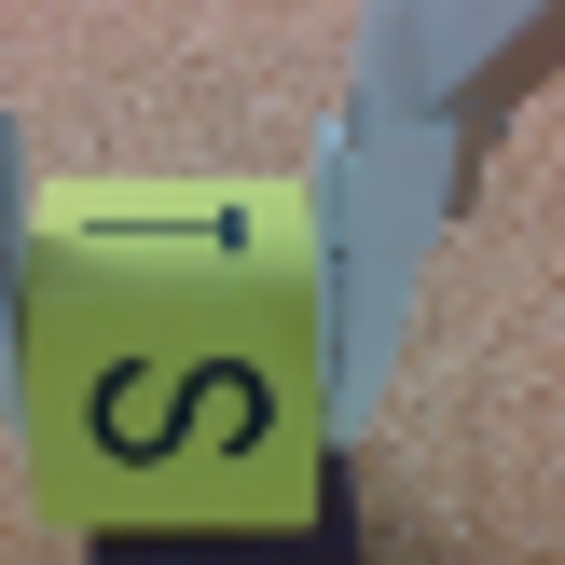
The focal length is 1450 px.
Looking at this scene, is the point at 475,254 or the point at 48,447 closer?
the point at 48,447

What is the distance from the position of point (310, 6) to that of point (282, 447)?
0.614ft

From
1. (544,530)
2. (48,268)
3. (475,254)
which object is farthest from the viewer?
(475,254)

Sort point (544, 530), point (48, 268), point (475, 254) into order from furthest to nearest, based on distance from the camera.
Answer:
1. point (475, 254)
2. point (544, 530)
3. point (48, 268)

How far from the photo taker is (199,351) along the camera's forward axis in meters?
0.183

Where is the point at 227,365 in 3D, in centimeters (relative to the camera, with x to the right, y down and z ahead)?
(-0.7, 1.1, 18.4)

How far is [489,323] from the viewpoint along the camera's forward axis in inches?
11.05

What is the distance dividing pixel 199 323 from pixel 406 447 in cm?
8.7

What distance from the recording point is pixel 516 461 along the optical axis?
10.07 inches

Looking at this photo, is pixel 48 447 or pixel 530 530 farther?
pixel 530 530

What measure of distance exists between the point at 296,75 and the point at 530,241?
0.072 meters

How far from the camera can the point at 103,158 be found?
0.318 meters

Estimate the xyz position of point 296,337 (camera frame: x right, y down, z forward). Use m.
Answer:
(0.002, 0.007, 0.183)

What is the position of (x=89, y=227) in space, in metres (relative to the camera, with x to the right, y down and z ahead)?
(-0.025, -0.007, 0.189)

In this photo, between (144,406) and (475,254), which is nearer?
(144,406)

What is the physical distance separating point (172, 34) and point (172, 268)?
17.7 cm

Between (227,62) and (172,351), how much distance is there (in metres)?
0.168

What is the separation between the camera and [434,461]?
0.256m

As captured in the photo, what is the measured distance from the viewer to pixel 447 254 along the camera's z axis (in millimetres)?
295

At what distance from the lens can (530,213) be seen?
0.991 feet

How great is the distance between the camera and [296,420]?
0.187 metres

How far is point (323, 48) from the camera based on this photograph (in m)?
0.343
